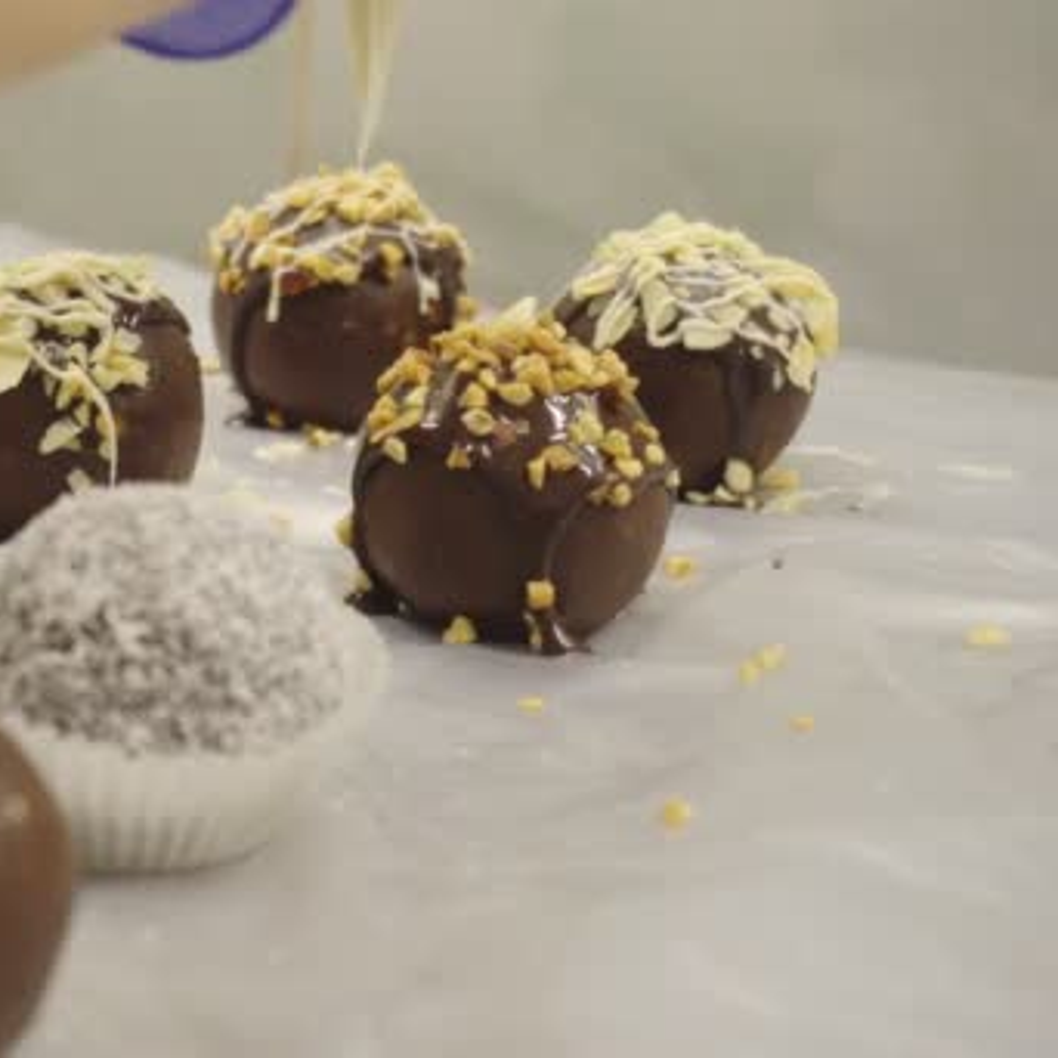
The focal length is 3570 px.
what is distance of the spot at column 808, row 688 to the camera
Report lengths in m. Answer in JSON.
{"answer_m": 0.431}
Work out how far the coconut-covered cake ball at column 156, row 629 is from the camera's viewpoint. Report lengths in m. Answer in JSON.
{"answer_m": 0.364}
Which one is less deep in the scene, the paper baking cup at column 112, row 778 or the chocolate truffle with nut topping at column 508, row 487? Answer in JSON.
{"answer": "paper baking cup"}
